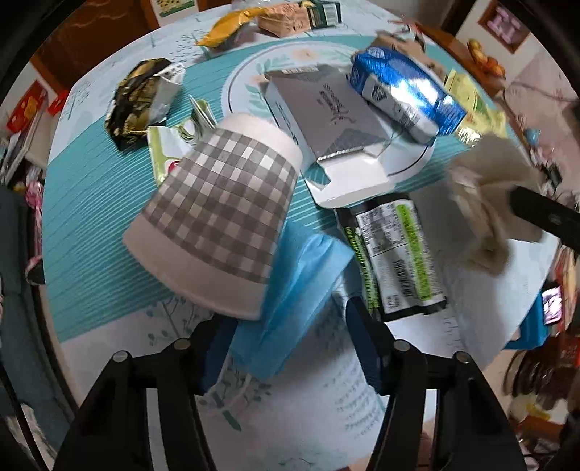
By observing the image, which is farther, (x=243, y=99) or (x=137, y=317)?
(x=243, y=99)

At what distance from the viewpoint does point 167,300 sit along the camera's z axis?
12.8cm

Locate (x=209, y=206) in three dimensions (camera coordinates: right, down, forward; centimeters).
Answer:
(-3.3, -1.6, 8.6)

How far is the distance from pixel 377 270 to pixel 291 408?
10.5 cm

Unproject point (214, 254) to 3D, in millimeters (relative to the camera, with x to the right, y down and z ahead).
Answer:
(-29, 4, 83)

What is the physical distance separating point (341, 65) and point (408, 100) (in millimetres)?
94

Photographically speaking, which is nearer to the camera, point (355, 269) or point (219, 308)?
point (219, 308)

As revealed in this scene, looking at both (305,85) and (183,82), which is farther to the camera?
(183,82)

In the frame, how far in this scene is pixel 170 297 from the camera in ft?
0.422

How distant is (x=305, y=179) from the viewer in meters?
0.144

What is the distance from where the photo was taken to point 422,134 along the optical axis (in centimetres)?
13.7

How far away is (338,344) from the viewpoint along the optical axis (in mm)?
127

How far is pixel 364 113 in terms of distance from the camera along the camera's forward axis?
0.133 meters

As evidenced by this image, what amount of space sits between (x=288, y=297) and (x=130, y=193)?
0.475 ft

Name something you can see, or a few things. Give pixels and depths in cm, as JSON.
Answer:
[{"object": "blue face mask", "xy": [290, 301], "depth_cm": 11.1}, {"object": "grey box", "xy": [326, 108], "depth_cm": 13.1}, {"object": "checked paper cup", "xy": [224, 217], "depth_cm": 8.6}, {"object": "green-striped wrapper", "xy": [395, 254], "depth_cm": 11.8}]

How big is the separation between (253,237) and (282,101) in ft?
0.354

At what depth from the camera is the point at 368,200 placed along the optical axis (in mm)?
133

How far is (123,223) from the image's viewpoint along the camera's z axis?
136 mm
